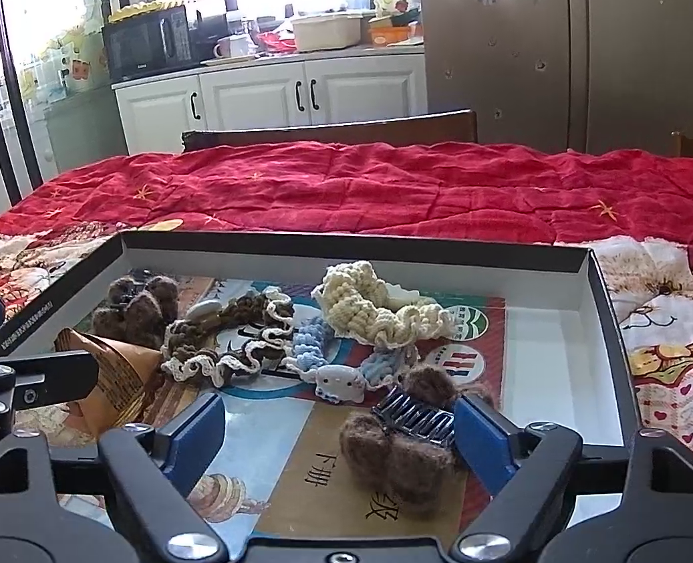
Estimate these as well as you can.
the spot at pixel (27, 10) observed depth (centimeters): 149.0
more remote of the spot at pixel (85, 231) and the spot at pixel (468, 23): spot at pixel (468, 23)
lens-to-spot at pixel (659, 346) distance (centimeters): 22.8
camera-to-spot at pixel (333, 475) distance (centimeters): 18.6
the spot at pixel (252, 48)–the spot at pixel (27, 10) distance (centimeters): 98.8
